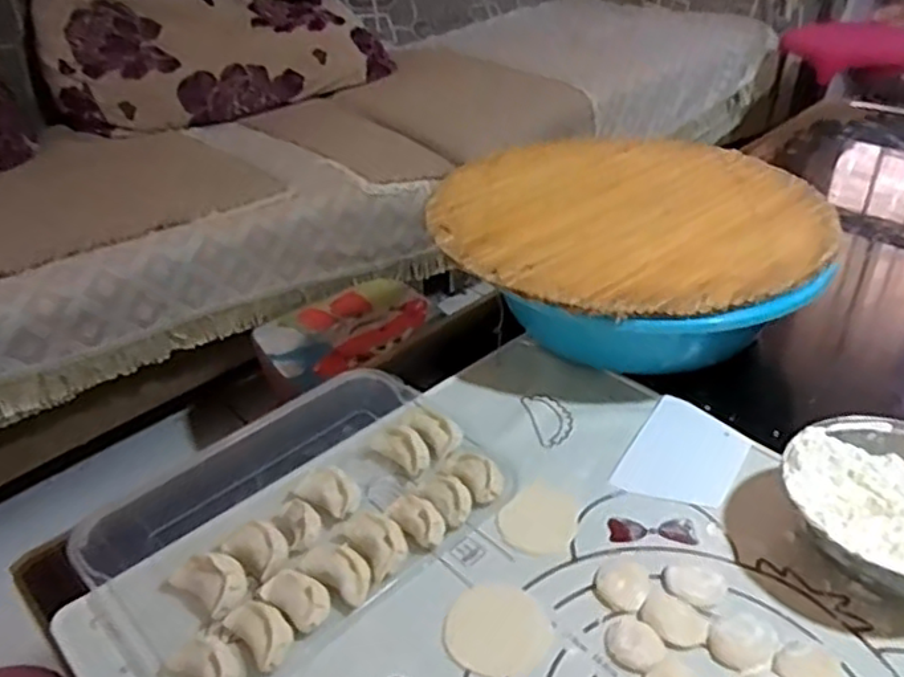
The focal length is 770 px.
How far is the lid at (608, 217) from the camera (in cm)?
81.1
